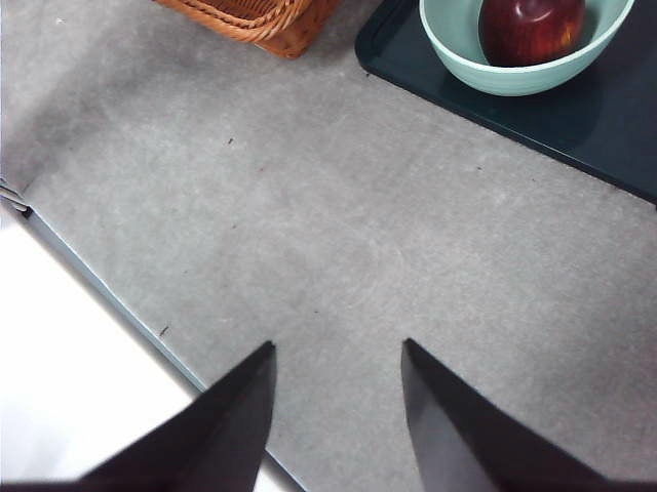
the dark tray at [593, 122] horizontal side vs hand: right
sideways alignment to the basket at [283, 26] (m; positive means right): -0.037
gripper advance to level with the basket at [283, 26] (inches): 9.8
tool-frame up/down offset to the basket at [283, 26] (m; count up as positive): 0.097
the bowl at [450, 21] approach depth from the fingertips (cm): 24.0
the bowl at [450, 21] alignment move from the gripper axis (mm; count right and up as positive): (75, 99)
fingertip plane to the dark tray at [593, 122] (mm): 193
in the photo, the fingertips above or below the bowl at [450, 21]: below
